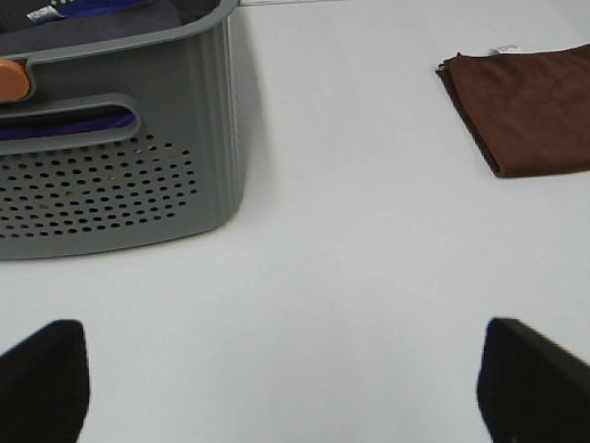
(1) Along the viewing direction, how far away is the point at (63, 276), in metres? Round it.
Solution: 0.42 metres
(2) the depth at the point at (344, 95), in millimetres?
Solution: 547 millimetres
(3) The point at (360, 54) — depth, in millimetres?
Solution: 588 millimetres
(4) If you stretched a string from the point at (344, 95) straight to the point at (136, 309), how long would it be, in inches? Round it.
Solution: 11 inches
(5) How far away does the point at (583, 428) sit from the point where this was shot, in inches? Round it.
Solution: 3 inches
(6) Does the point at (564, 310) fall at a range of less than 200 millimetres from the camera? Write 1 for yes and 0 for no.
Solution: 0
